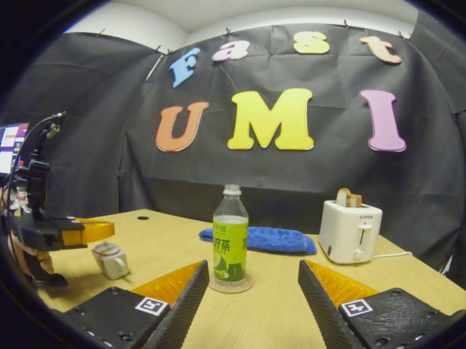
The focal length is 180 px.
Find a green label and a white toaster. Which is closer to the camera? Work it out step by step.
Green label: pixel (229, 232), depth ≈ 27.1 cm
White toaster: pixel (349, 223), depth ≈ 36.7 cm
Depths: 27.1 < 36.7
Closer: green label
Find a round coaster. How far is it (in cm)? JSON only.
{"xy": [231, 290], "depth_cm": 27.3}
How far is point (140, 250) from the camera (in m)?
0.380
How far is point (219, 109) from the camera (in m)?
0.789
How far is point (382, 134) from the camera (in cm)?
51.8
